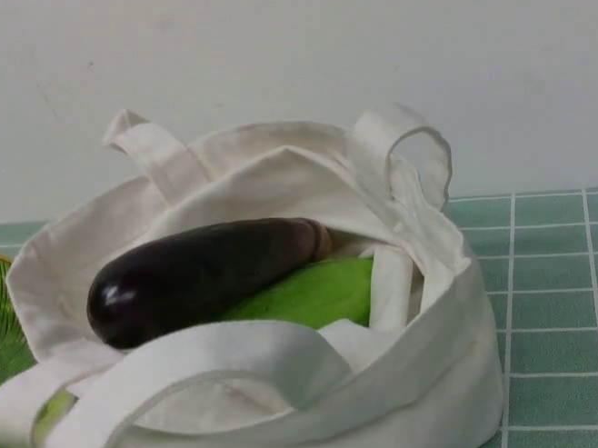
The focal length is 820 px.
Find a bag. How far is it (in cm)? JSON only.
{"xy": [307, 418], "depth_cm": 28.9}
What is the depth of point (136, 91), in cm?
59.0
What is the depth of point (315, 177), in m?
0.454
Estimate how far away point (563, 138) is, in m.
0.594
